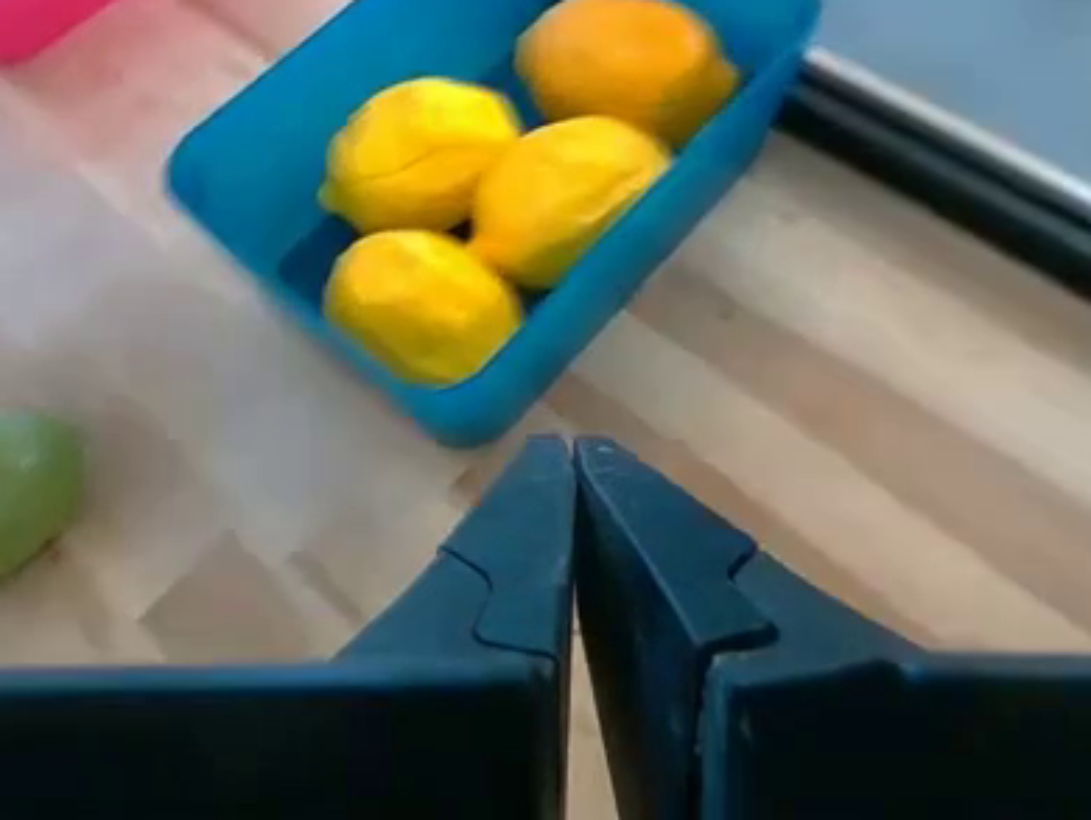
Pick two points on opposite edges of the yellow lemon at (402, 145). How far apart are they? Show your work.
Physical span ≈ 4.7 cm
Opposite edges: (354, 116), (473, 189)
Apparent span = √((473 - 354)² + (189 - 116)²) = 140 px
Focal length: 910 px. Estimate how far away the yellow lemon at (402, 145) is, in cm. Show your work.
Depth = focal length × physical span / apparent span = 910 × 4.7 / 140 = 30.6 cm
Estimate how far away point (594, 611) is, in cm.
8.6
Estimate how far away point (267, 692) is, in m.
0.034
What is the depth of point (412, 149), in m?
0.295
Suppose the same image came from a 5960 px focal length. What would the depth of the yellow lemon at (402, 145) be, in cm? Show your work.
Depth = focal length × physical span / apparent span = 5960 × 4.7 / 140 = 200.1 cm
